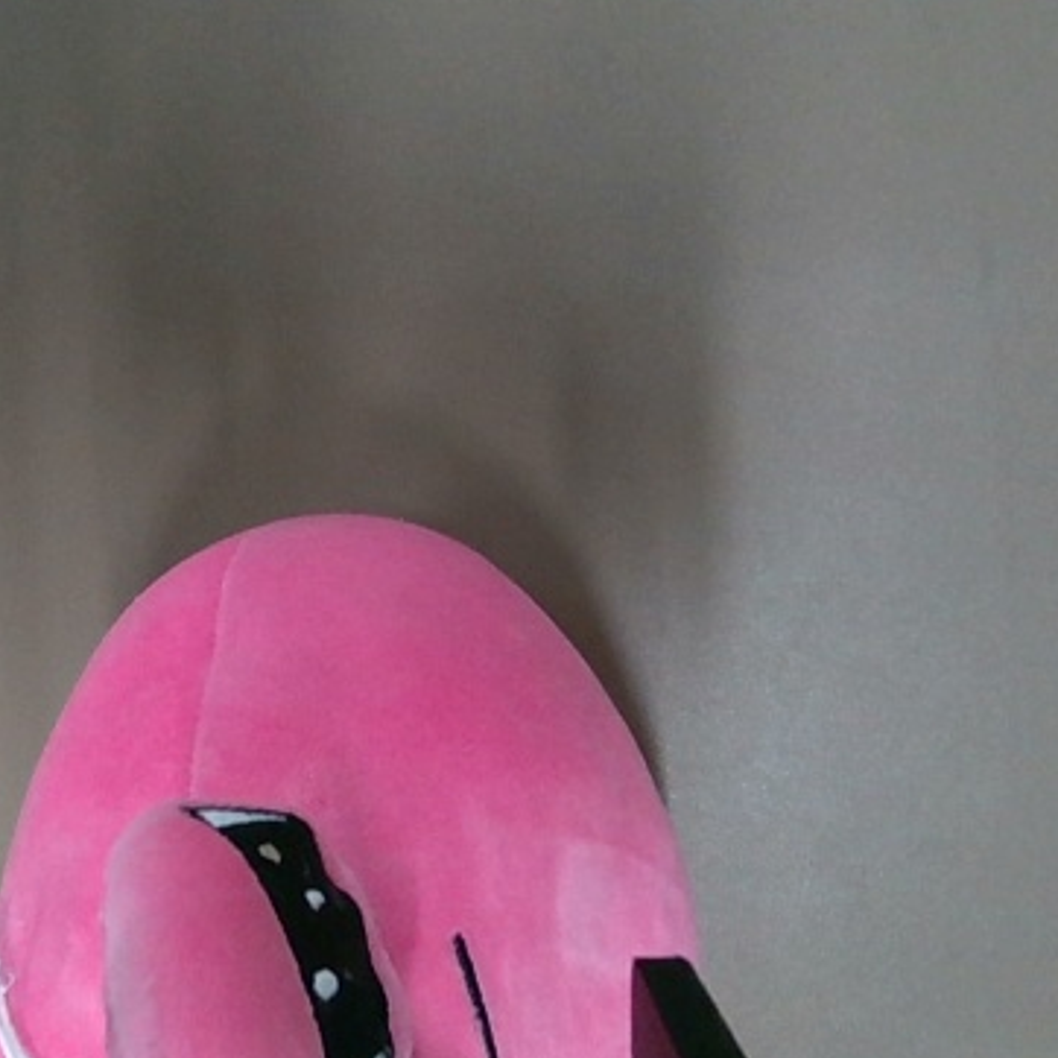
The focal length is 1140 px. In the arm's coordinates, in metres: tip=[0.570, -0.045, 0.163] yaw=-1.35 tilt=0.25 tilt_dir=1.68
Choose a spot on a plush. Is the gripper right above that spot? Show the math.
Plush: at (340, 799)
Where the gripper would land: (300, 980)
Error right in the image ≈ -0.006 m, ignoring height (the point only appears right of the landing spot because of the viewpoint)
Error up in the image ≈ 0.015 m
Image right, in the arm's axes = (cos(yaw), sin(yaw)) = (cos(-1.35), sin(-1.35)) = (0.219, -0.976)
Image up, in the arm's axes = (-sin(yaw), cos(yaw)) = (0.976, 0.219)
Move = error right × image right + error up × image up = -0.006 × (0.219, -0.976) + 0.015 × (0.976, 0.219) = (0.013, 0.009) m
New position = tip + move = (0.570, -0.045) + (0.013, 0.009) = (0.583, -0.036) m
Distance to move = √(0.013² + 0.009²) = 0.016 m
Lined up (within 0.02 m)? 0.016 < 0.02, so yes
